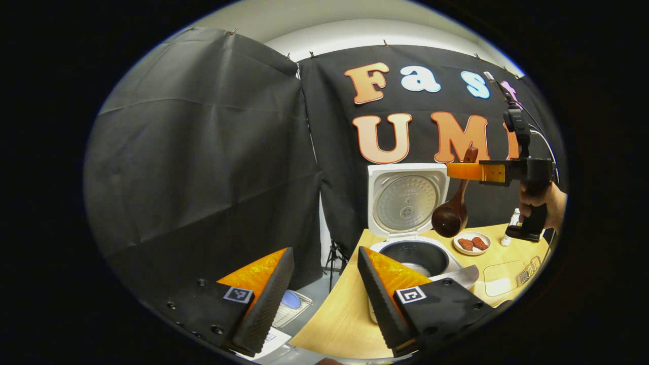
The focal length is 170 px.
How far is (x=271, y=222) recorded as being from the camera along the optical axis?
2.147ft

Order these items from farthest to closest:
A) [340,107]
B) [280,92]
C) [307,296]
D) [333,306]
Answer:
[307,296], [340,107], [280,92], [333,306]

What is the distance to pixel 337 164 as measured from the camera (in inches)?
40.31

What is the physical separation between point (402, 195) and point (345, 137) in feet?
2.219

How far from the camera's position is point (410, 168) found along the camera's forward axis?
14.07 inches

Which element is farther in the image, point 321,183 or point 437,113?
point 321,183

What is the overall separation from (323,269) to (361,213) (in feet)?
2.564

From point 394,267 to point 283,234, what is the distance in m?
0.713

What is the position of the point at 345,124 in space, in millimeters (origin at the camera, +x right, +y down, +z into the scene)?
(129, -421, 946)

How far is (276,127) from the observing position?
69.6 cm

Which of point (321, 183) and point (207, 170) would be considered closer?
point (207, 170)

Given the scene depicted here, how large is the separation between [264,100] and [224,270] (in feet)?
2.679

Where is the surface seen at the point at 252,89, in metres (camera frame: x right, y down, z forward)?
(-0.319, -0.474, 0.552)

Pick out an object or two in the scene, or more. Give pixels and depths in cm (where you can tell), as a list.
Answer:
- wooden spoon [452, 215]
- open cooker [413, 253]: 42.4 cm
- bench [345, 314]
- clear container [502, 279]
- small plate [472, 243]
- small bottle [506, 240]

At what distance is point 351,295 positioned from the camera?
0.382 meters

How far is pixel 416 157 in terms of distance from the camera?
2.472 feet

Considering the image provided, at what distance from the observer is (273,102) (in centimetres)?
68.9

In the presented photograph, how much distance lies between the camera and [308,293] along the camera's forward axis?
1.123 meters
